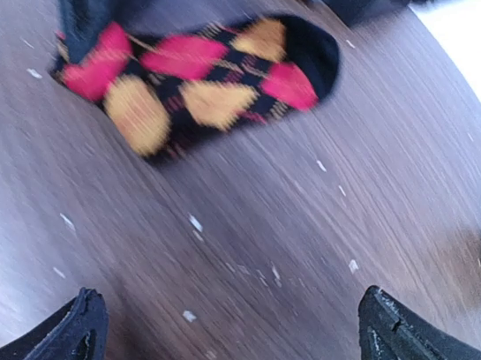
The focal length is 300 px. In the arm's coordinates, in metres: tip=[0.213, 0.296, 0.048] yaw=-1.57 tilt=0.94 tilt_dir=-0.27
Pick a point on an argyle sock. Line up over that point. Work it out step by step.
Argyle sock: at (174, 90)
Spot straight below the gripper: (202, 305)
Gap right in the image ≈ -0.022 m
Gap up in the image ≈ 0.105 m
Image right, in the arm's axes = (cos(yaw), sin(yaw)) = (cos(-1.57), sin(-1.57)) = (0.001, -1.000)
Image up, in the arm's axes = (-sin(yaw), cos(yaw)) = (1.000, 0.001)
Move = gap right * image right + gap up * image up = -0.022 * (0.001, -1.000) + 0.105 * (1.000, 0.001) = (0.105, 0.022) m
Target = tip + move = (0.213, 0.296) + (0.105, 0.022) = (0.318, 0.318) m
Distance to move = sqrt(0.105^2 + 0.022^2) = 0.107 m
Lined up before the move (within 0.02 m)? 0.107 >= 0.02, so no
